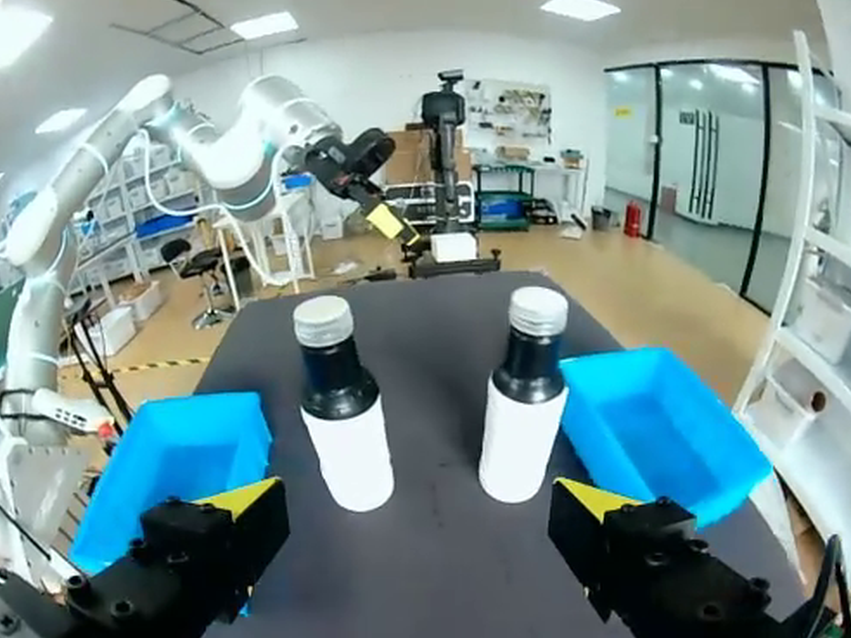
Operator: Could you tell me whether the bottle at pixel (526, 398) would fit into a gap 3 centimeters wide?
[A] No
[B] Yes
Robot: A
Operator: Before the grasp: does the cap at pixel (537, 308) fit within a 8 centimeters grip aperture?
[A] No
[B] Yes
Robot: B
